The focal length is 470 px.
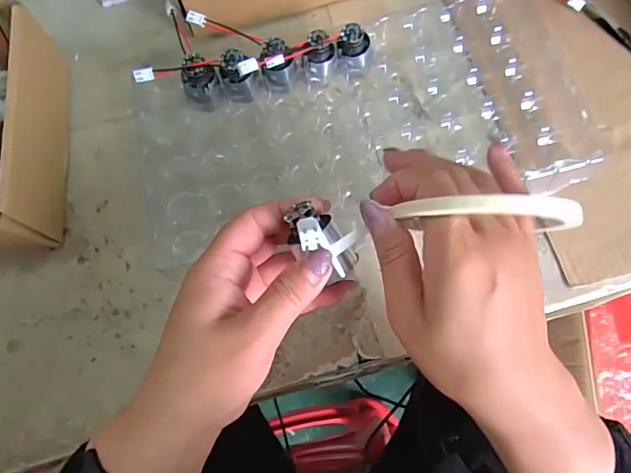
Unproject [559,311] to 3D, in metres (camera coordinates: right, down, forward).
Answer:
(0.181, 0.056, 0.342)

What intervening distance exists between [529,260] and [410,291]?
2.48 inches

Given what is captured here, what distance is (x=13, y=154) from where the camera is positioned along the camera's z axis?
318mm

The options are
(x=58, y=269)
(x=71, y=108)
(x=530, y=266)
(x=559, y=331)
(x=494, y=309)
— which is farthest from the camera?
(x=559, y=331)

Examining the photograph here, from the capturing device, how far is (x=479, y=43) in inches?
15.78

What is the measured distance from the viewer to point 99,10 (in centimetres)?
43.8

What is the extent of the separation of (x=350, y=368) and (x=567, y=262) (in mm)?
179

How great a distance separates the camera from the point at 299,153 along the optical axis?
0.378m

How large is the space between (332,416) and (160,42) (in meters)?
0.680

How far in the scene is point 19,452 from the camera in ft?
1.074

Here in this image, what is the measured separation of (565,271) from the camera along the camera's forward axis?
0.343 meters

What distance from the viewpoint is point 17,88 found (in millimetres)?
334

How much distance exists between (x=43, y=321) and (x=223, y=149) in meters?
0.183

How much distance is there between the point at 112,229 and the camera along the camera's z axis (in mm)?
371

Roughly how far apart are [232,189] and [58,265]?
0.142 m

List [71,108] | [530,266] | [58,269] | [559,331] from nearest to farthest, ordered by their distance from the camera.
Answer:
1. [530,266]
2. [58,269]
3. [71,108]
4. [559,331]

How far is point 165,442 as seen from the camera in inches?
8.77

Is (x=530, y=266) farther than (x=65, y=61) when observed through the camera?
No

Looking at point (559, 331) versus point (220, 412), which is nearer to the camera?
point (220, 412)

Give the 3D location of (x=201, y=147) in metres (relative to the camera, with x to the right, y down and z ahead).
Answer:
(-0.091, -0.071, 0.378)

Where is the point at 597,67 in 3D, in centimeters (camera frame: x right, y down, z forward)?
(24.3, -14.5, 38.9)

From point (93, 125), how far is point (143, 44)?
0.090 metres
